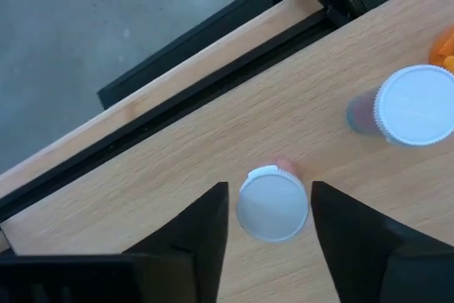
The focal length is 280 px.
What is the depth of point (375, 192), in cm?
15.4
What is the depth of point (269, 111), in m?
0.157
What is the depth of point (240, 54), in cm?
19.4
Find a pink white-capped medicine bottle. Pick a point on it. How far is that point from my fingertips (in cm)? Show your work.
Where the fingertips would meet: at (277, 196), depth ≈ 10.9 cm
Pink white-capped medicine bottle: at (271, 204), depth ≈ 9.9 cm
Forward = object depth − fingertip depth = 9.9 − 10.9 = -1.0 cm
Right of the fingertips ≈ -0.3 cm
Down from the fingertips ≈ 0.1 cm
Distance = √(forward² + right² + down²) = √((-1.0)² + (-0.3)² + 0.1²) = 1.0 cm
